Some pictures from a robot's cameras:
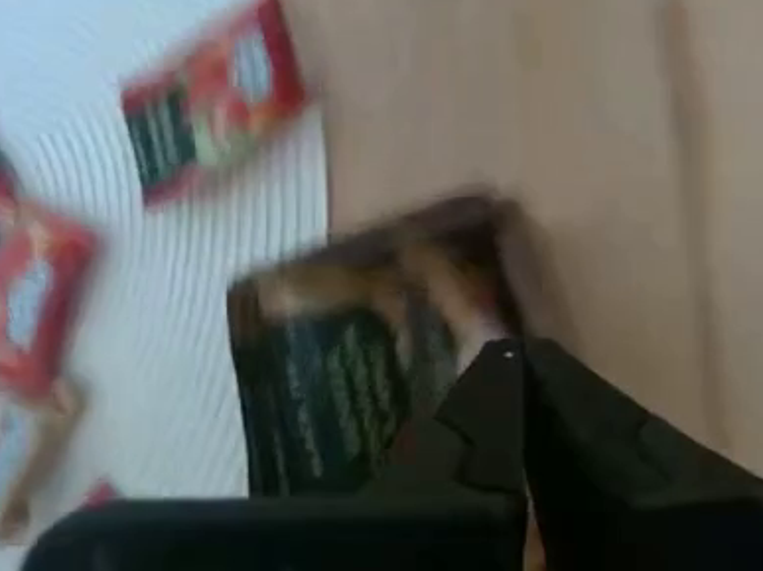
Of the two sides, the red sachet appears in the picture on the left.
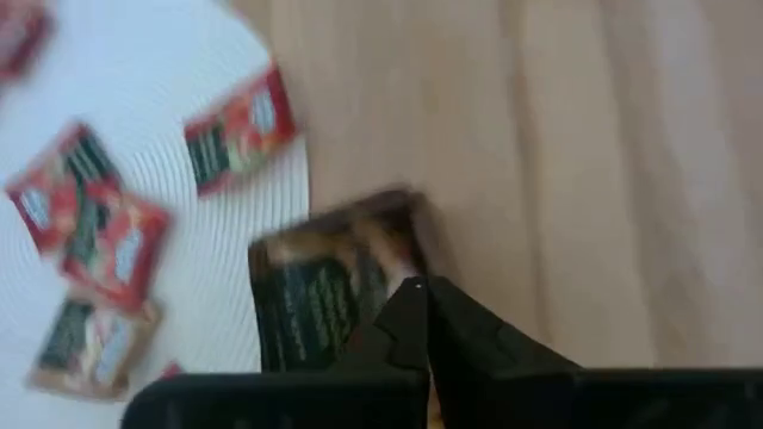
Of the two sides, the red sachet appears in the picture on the left.
